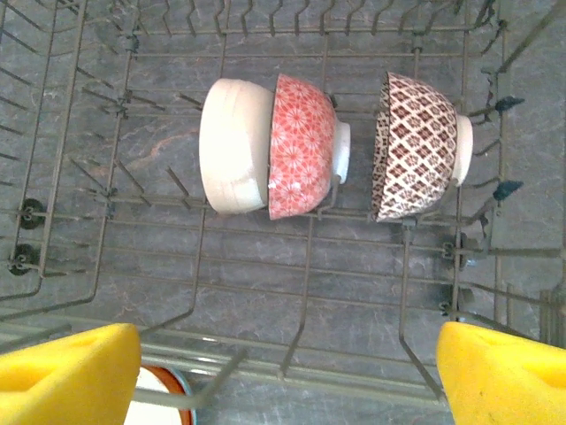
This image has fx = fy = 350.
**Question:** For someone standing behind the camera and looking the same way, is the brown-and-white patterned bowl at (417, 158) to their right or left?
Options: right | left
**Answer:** right

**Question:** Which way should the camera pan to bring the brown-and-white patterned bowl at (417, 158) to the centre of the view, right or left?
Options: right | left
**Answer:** right

